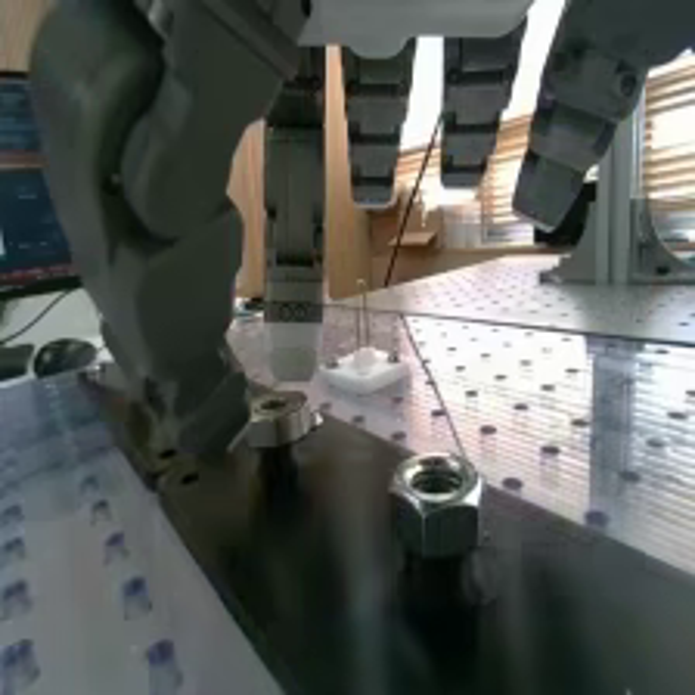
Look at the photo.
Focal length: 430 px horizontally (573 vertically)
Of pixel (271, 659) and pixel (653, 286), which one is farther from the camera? Comparing pixel (271, 659) and pixel (653, 286), the more distant object is pixel (653, 286).
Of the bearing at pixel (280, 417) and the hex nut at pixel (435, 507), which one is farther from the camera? Comparing the bearing at pixel (280, 417) and the hex nut at pixel (435, 507), the more distant object is the bearing.
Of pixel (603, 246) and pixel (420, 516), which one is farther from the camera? Comparing pixel (603, 246) and pixel (420, 516), the more distant object is pixel (603, 246).
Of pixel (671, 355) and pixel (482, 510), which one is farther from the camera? Comparing pixel (671, 355) and pixel (482, 510), the more distant object is pixel (671, 355).
